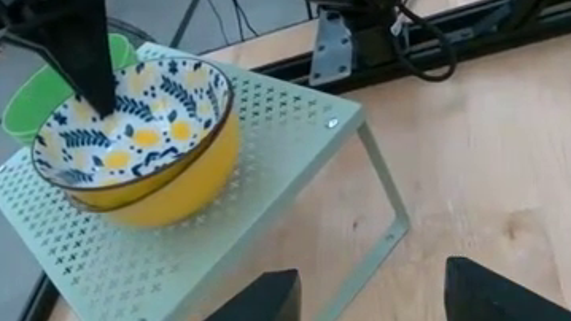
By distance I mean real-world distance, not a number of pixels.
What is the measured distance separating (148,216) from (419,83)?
337mm

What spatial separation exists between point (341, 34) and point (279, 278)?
0.54m

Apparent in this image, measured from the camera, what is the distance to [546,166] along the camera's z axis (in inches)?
15.71

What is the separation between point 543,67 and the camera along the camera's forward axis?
18.66 inches

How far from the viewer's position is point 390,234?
419 mm

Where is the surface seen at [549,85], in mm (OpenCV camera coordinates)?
(241, -69, 456)

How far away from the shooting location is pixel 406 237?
1.349 ft

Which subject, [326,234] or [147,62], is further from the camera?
[326,234]

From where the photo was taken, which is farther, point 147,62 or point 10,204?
point 10,204

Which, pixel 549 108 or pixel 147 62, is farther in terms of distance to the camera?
pixel 549 108

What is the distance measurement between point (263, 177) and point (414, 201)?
0.17 m

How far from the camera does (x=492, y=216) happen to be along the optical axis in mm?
389

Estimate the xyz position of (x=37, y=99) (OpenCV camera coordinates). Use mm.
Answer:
(-206, -51, 445)

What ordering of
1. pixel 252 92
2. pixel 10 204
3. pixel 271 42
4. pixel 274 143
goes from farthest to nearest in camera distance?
pixel 271 42 → pixel 10 204 → pixel 252 92 → pixel 274 143

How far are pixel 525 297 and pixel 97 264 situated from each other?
0.31 meters

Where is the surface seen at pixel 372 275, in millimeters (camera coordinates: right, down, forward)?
(70, 91, 400)

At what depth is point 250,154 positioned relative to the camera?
34.3cm

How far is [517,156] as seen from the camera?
41.8cm

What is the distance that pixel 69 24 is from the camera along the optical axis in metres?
0.31

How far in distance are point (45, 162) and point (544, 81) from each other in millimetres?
414

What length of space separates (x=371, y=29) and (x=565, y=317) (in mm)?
488

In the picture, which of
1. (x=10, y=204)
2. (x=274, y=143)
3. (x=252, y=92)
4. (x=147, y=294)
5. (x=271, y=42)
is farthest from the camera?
(x=271, y=42)

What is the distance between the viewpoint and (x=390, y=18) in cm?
52.7
